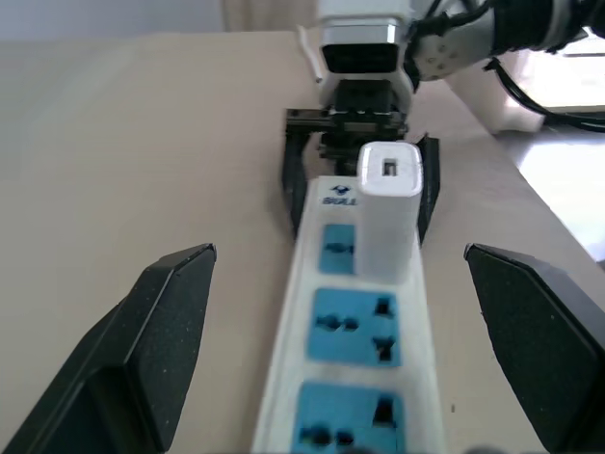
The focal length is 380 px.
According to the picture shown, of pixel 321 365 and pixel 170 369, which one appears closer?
pixel 170 369

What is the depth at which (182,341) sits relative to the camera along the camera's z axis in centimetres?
7.9

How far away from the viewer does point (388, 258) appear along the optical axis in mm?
152

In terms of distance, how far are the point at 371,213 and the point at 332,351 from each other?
5.2cm

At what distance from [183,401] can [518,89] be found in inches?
14.44

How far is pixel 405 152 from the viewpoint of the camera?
0.492ft

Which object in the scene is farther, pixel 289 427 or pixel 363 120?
pixel 363 120

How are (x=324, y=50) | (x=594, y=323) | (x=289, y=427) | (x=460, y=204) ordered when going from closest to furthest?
1. (x=594, y=323)
2. (x=289, y=427)
3. (x=324, y=50)
4. (x=460, y=204)

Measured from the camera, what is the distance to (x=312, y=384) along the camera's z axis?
5.04 inches

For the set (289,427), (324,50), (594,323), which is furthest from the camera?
(324,50)

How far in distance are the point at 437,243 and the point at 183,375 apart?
0.182 m

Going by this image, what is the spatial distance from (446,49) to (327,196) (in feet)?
0.550

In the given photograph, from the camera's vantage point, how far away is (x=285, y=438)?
4.56 inches

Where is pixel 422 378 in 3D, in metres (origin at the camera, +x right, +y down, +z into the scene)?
(0.041, 0.051, 0.127)

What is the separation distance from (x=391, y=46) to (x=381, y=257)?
0.379 ft

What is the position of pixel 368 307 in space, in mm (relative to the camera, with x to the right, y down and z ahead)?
(26, 32, 150)

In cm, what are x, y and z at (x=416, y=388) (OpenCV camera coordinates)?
(3.8, 5.4, 12.4)

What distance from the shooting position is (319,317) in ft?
0.487

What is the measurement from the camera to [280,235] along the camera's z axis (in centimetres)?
23.7

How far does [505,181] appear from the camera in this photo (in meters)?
0.269

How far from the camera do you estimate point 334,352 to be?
0.136 meters

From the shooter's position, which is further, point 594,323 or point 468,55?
point 468,55

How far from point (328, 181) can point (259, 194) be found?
7.0 cm
